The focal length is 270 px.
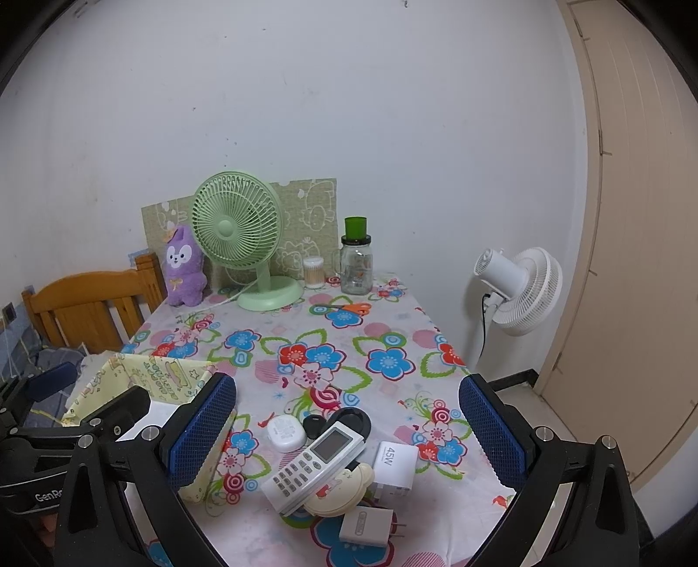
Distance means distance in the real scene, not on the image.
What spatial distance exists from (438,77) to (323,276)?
27.39 inches

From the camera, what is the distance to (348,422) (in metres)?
0.31

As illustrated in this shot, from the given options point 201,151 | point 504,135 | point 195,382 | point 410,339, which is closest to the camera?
point 195,382

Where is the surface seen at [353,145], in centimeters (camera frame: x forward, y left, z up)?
(63.5, -1.8, 41.2)

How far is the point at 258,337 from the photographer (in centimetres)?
51.2

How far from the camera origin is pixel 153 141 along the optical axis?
522mm

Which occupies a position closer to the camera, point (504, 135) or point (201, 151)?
point (201, 151)

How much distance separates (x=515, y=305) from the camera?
0.67m

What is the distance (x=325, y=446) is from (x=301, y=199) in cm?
61.2

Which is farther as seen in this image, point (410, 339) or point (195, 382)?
point (410, 339)

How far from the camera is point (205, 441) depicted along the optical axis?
79 millimetres

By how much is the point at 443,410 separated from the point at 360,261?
15.72 inches

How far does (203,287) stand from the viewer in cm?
65.5

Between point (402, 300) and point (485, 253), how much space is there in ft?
1.05

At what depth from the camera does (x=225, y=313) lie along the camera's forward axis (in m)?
0.60

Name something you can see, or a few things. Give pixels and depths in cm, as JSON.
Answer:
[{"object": "grey plug adapter", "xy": [367, 528], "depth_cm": 17.9}, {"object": "white floor fan", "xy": [519, 288], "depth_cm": 66.7}, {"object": "white round case", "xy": [285, 433], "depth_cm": 29.0}, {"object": "white remote", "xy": [316, 462], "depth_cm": 23.7}]

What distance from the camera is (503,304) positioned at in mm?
723

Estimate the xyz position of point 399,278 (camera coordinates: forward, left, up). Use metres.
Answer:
(0.749, -0.150, 0.057)
